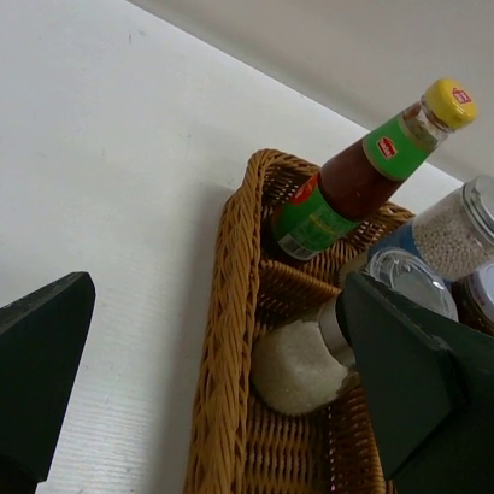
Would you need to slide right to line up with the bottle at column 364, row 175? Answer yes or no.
Yes.
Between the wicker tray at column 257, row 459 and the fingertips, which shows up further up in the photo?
In the photo, the fingertips appear further up.
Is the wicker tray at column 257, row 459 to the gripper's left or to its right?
Right, as far as I can tell.
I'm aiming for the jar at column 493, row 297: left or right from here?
My answer: right.
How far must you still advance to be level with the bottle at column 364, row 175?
Around 15.2 cm to go.
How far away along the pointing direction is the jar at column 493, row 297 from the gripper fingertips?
Roughly 11.0 cm.
